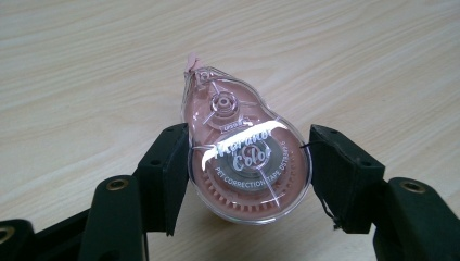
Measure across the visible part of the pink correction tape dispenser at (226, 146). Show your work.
Actual span: about 4.2 cm
Endpoints: (193, 181), (266, 107)
Apparent span = sqrt((266 - 193)^2 + (181 - 107)^2) = 104 px
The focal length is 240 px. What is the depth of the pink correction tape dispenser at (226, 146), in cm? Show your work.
Distance from the camera = focal length * actual span / apparent span = 240 * 4.2 / 104 = 9.7 cm
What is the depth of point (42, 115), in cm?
15.4
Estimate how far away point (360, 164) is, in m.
0.070
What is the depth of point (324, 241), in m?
0.123
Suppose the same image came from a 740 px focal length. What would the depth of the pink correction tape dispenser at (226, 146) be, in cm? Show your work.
Distance from the camera = focal length * actual span / apparent span = 740 * 4.2 / 104 = 29.9 cm
